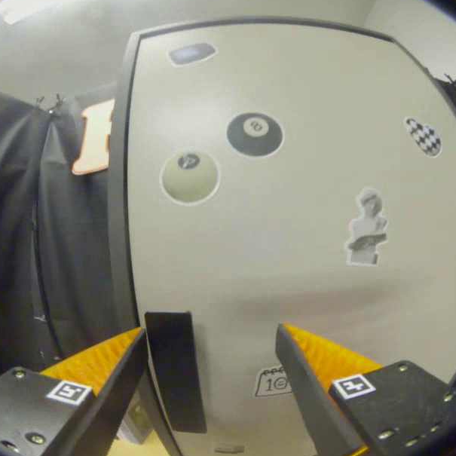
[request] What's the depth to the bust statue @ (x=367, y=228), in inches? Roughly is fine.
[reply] About 6 inches.
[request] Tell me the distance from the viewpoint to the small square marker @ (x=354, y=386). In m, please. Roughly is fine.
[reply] About 0.07 metres.
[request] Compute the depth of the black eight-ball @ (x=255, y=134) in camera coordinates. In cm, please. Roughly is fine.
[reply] About 15 centimetres.
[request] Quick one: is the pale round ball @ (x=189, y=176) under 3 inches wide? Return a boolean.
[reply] True
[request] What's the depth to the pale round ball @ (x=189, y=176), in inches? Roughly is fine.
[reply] About 6 inches.
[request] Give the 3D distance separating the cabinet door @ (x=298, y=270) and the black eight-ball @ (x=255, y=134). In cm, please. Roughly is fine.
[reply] About 11 centimetres.
